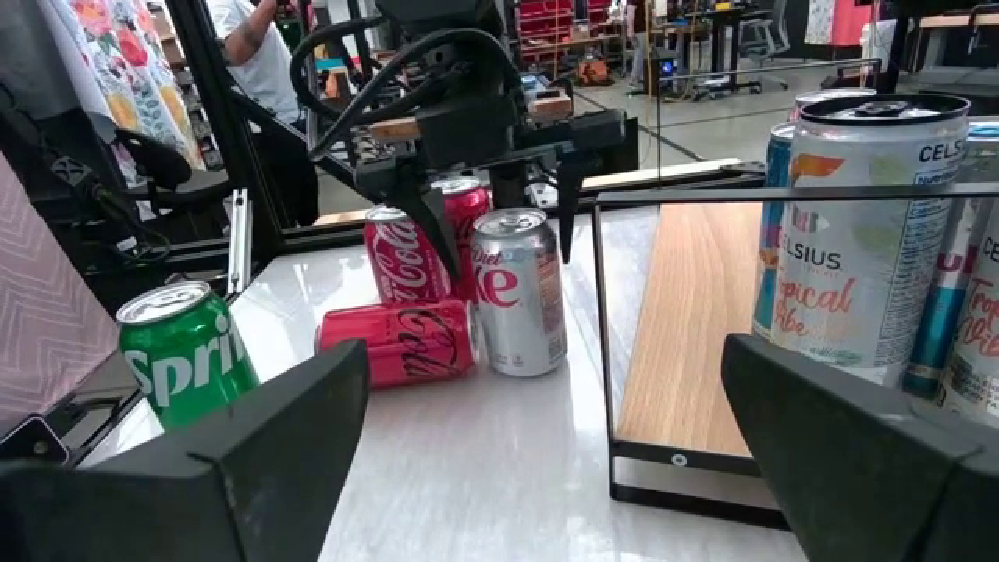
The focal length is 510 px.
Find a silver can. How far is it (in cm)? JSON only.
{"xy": [515, 255], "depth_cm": 35.8}
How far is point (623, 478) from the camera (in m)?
0.302
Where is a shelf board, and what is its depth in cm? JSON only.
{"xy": [698, 298], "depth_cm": 39.1}
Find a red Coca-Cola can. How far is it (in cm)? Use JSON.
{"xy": [408, 267], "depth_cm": 42.9}
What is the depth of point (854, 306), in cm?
21.5
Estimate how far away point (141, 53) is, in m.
2.967
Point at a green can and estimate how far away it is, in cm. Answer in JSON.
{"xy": [181, 348], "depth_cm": 31.2}
